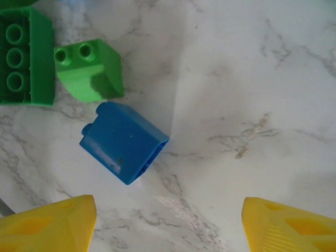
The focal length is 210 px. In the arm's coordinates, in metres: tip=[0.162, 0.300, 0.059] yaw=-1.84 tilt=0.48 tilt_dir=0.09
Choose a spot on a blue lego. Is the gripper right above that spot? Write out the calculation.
Blue lego: pixel (124, 142)
Where the gripper would land: (182, 181)
Gap right in the image ≈ -0.028 m
Gap up in the image ≈ 0.029 m
Image right, in the arm's axes = (cos(yaw), sin(yaw)) = (cos(-1.84), sin(-1.84)) = (-0.266, -0.964)
Image up, in the arm's axes = (-sin(yaw), cos(yaw)) = (0.964, -0.266)
Move = gap right × image right + gap up × image up = -0.028 × (-0.266, -0.964) + 0.029 × (0.964, -0.266) = (0.035, 0.019) m
Target = tip + move = (0.162, 0.300) + (0.035, 0.019) = (0.197, 0.319) m
Length of the move = √(0.035² + 0.019²) = 0.040 m
Lined up (within 0.02 m)? 0.040 ≥ 0.02, so no
